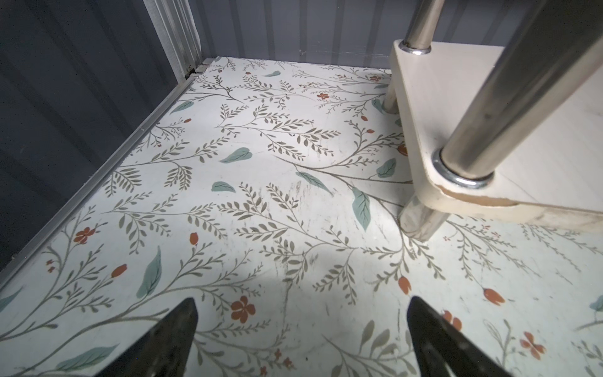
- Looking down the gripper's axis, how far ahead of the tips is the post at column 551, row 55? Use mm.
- 16 mm
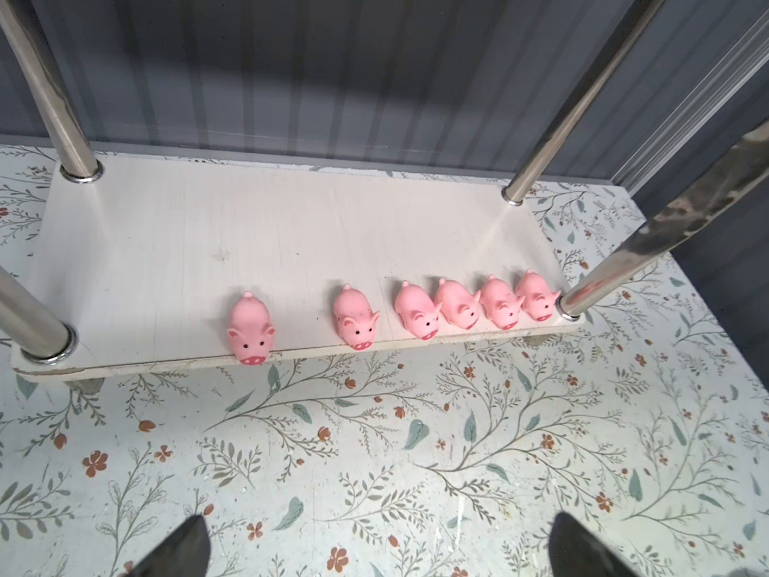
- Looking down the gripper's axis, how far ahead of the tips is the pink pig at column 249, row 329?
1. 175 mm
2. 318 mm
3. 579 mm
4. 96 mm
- 1.
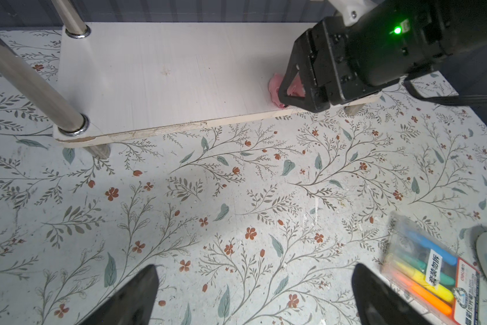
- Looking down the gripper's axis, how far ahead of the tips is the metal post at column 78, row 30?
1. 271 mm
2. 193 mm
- 1.
